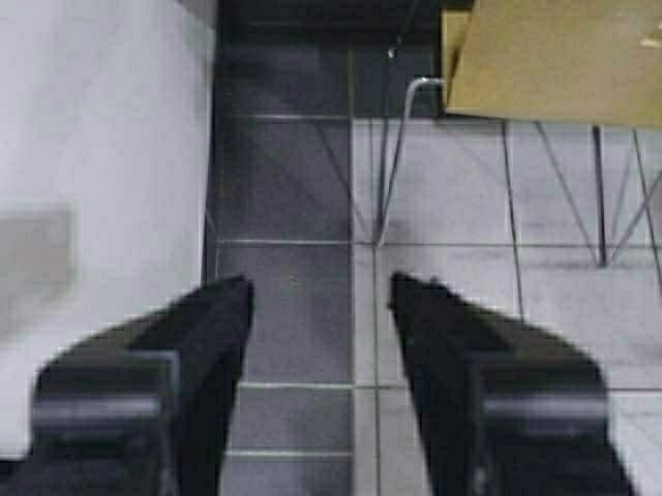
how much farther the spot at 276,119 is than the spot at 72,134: 2.6ft.
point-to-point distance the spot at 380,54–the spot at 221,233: 1.7ft.
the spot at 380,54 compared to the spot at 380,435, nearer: The spot at 380,435.
